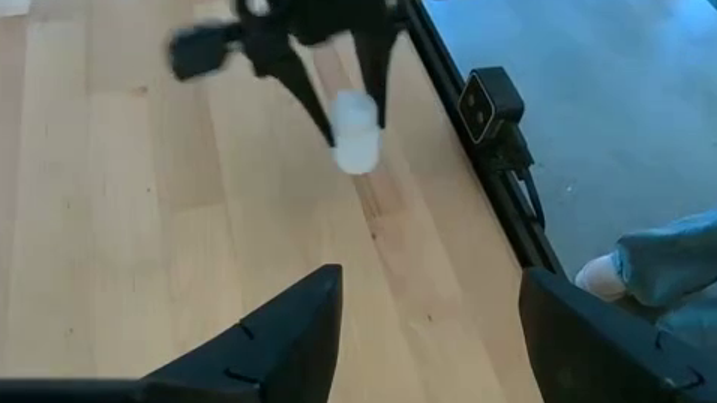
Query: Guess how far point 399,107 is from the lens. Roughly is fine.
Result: ~42 centimeters
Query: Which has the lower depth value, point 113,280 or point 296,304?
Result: Point 296,304
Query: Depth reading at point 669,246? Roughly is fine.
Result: ~98 centimeters
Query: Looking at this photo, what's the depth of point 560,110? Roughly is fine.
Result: ~153 centimeters
